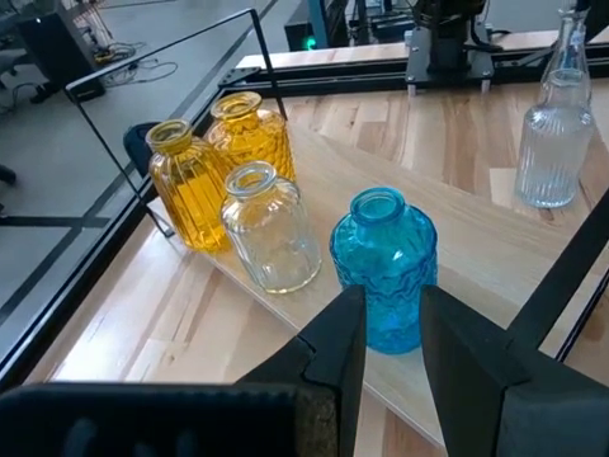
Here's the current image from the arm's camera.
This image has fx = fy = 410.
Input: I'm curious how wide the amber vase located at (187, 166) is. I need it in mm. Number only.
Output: 58
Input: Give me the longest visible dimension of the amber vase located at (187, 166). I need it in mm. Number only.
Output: 116
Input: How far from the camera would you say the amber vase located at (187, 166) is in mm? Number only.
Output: 326
